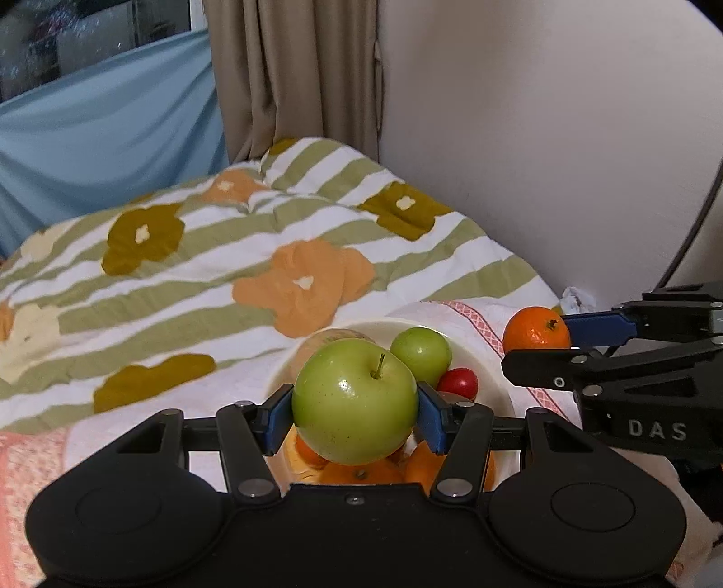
(1) If the image were rotated 90 degrees counterclockwise, would the small green fruit at (421,354) be below or above the mandarin at (537,329)? Format: JSON
Solution: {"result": "below"}
(2) Which side edge of the image, left or right, would the mandarin at (537,329) reach if pushed sideways along the longest route out? Format: JSON
Solution: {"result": "left"}
(3) Lowering the maximum range of a depth filter until one of the red tomato at (459,382) or the mandarin at (537,329) is dropped, which goes first? Format: JSON
Solution: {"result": "the red tomato"}
(4) Suppose you list the objects from nearest to farthest relative to the camera. Is the green apple listed earlier than the red tomato at (459,382)? Format: JSON
Solution: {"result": "yes"}
